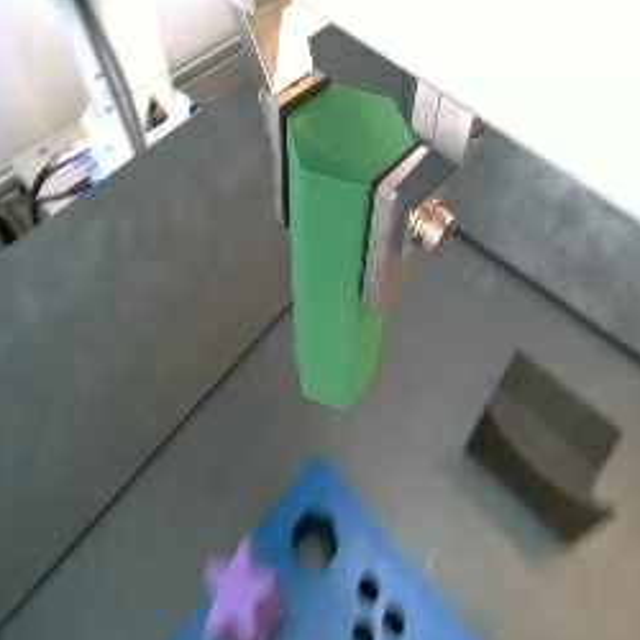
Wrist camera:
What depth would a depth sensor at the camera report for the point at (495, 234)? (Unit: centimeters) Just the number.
57.4

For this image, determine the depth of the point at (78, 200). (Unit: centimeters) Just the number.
38.8

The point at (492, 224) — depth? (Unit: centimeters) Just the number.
57.6

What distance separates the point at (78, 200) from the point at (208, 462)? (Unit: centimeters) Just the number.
24.1

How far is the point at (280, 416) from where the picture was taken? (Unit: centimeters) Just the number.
46.5

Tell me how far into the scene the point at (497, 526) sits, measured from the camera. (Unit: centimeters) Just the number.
41.0

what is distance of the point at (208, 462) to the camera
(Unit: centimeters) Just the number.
43.7

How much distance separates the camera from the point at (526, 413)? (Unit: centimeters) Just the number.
46.2

